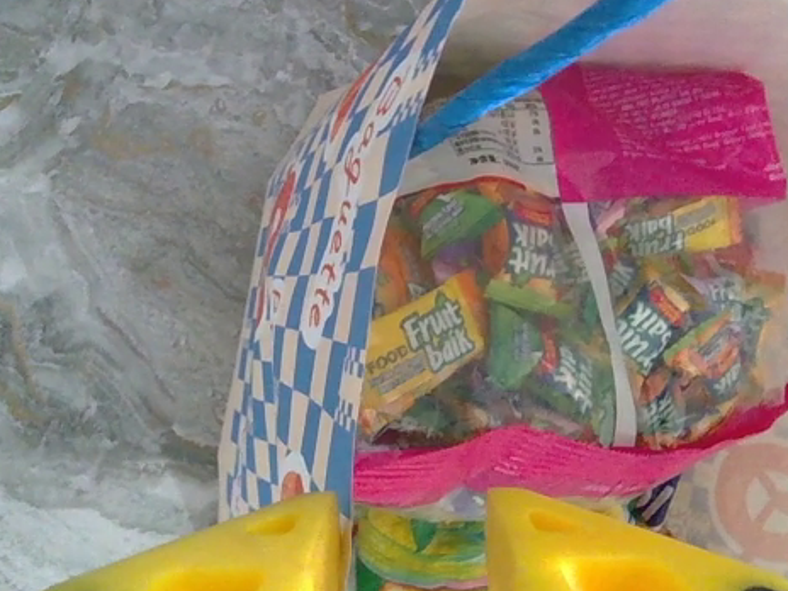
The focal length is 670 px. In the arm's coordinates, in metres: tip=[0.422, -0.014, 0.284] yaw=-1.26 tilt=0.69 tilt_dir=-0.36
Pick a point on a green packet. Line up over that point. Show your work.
Green packet: at (418, 545)
Where the gripper would land: (165, 381)
Offset right in the picture ≈ 0.061 m
Offset up in the picture ≈ -0.045 m
Picture right, in the arm's axes = (cos(yaw), sin(yaw)) = (cos(-1.26), sin(-1.26)) = (0.306, -0.952)
Picture up, in the arm's axes = (-sin(yaw), cos(yaw)) = (0.952, 0.306)
Move = offset right · picture right + offset up · picture up = 0.061 · (0.306, -0.952) + (-0.045) · (0.952, 0.306) = (-0.024, -0.072) m
Goal = tip + move = (0.422, -0.014) + (-0.024, -0.072) = (0.398, -0.086) m
Distance to move = √((-0.024)² + (-0.072)²) = 0.076 m
Already lined up (within 0.02 m)? 0.076 ≥ 0.02, so no
